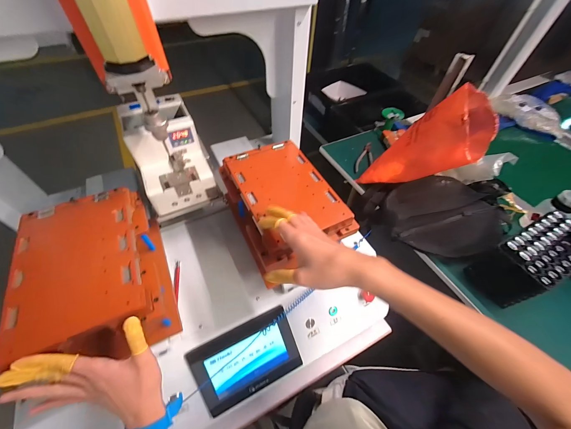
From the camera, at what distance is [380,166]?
0.663m

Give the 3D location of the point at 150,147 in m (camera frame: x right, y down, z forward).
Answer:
(-0.263, -0.131, 0.474)

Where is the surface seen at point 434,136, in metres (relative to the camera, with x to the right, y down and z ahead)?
(0.330, -0.172, 0.541)

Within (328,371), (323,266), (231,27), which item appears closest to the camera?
(323,266)

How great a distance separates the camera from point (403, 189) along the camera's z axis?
0.618 meters

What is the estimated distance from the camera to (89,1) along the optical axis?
0.828ft

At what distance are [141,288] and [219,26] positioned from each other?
51.6cm

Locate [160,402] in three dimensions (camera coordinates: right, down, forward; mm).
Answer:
(-172, 257, 335)

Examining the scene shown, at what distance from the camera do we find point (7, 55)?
1.266 feet

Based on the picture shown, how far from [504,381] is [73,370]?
1.643 ft

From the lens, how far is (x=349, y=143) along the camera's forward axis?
78.9cm

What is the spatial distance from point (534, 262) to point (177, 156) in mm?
705

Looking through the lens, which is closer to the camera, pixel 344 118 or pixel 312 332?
pixel 312 332

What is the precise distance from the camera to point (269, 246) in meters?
0.403

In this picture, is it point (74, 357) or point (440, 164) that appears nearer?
point (74, 357)

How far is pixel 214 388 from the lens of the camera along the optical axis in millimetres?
462

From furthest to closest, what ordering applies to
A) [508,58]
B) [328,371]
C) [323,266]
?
[508,58] > [328,371] > [323,266]

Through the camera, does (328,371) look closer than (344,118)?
Yes

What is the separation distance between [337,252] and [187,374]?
37.7cm

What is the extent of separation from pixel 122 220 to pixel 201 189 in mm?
151

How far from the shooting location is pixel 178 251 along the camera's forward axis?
565 millimetres

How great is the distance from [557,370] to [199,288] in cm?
53.5

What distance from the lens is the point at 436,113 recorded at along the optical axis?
0.559 metres
